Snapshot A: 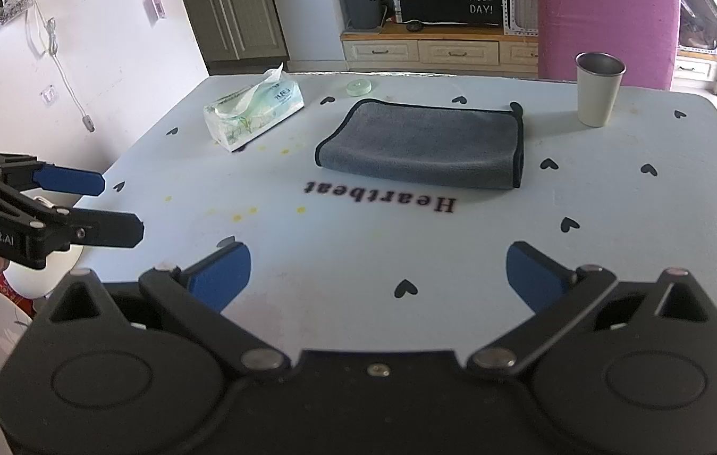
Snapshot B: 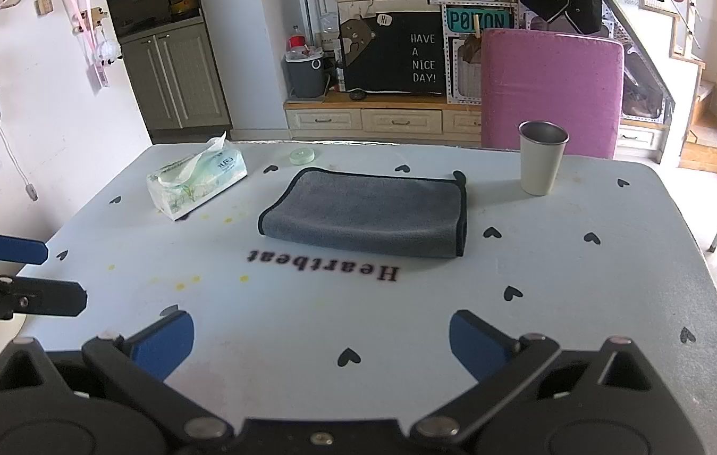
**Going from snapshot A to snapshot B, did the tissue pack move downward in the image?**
Yes.

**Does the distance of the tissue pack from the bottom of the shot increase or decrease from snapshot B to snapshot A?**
Increase.

